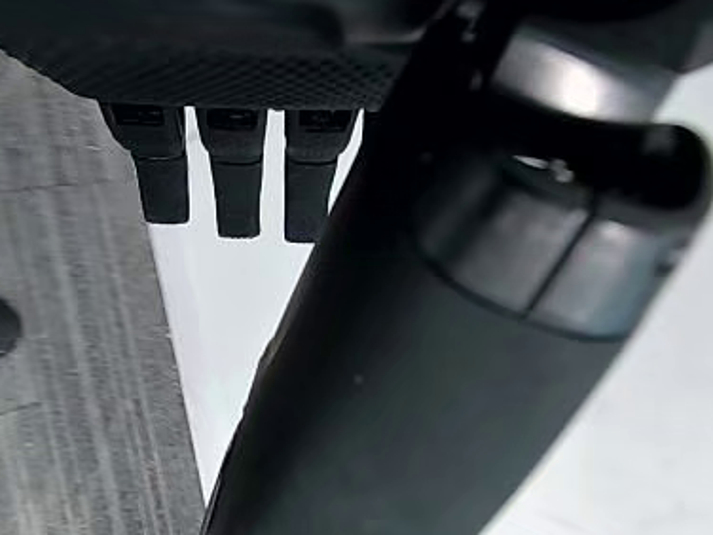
Tell me the distance from the viewpoint to the spot at pixel (x=351, y=154).
A. 8 centimeters
B. 14 centimeters
Answer:
B.
How far is the spot at pixel (x=4, y=334) from me, looking through this camera?
A. 157 centimeters
B. 53 centimeters
C. 91 centimeters
D. 270 centimeters
Answer:
B.
What's the distance to the spot at pixel (x=139, y=232) from the camera position?
A. 62 centimeters
B. 37 centimeters
Answer:
A.
